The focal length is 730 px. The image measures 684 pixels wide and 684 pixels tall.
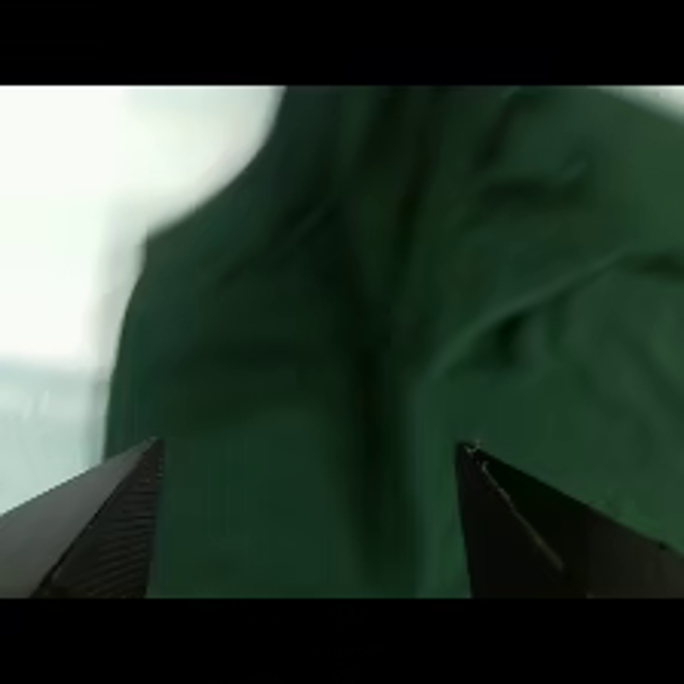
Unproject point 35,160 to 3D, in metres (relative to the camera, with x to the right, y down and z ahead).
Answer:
(-0.100, -0.068, 0.257)

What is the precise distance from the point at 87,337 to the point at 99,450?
0.05 m

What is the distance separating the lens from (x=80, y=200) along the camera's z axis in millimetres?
267

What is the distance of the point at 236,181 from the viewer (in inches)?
11.22

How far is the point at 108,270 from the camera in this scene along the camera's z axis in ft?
0.91

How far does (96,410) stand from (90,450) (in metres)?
0.02

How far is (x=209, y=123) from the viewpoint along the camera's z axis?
27.7 centimetres

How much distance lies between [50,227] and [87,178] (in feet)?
0.07

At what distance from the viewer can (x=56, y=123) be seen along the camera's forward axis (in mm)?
257

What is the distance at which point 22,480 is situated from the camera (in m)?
0.29

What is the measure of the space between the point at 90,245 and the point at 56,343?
0.130 feet

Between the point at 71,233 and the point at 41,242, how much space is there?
11 millimetres

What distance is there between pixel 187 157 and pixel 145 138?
0.055ft

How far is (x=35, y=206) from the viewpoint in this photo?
10.30 inches

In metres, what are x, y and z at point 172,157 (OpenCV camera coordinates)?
(-0.055, -0.074, 0.275)

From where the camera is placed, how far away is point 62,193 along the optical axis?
0.866ft

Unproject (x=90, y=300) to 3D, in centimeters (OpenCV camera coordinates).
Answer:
(-8.7, -2.0, 27.9)

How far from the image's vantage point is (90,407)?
0.954ft
